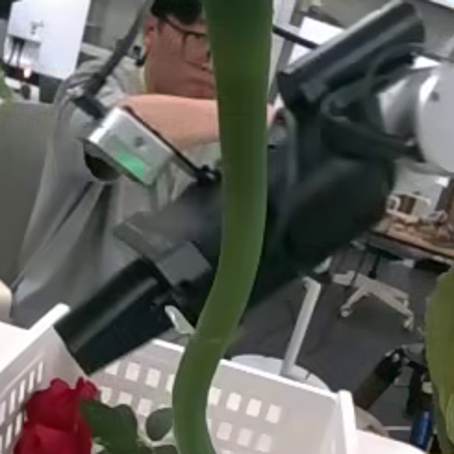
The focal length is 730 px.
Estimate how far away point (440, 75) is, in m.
0.422
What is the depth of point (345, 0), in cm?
574.3
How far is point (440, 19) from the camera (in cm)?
565.0
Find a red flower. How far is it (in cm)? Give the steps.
Location: (54, 445)
Edge pixels: (21, 433), (90, 447)
Apparent span = √((90 - 21)² + (447 - 433)²) = 70 px
True span ≈ 6.4 cm
Depth = focal length · true span / apparent span = 730 · 6.4 / 70 = 66.7 cm
